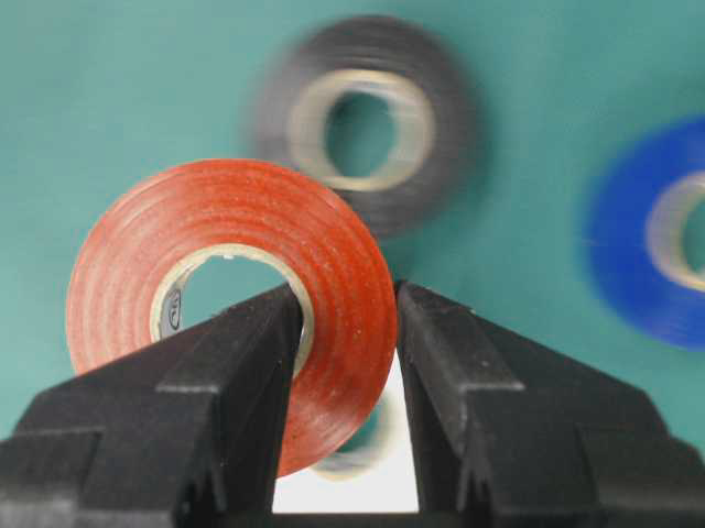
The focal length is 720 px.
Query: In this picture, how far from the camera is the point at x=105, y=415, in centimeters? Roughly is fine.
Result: 8
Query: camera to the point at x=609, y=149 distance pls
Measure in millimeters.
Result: 232
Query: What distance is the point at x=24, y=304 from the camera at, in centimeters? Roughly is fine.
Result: 24
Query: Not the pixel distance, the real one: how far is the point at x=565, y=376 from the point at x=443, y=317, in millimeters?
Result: 31
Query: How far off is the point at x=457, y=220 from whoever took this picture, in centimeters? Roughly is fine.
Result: 24
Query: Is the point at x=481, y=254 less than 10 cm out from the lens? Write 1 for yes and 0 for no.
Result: 0
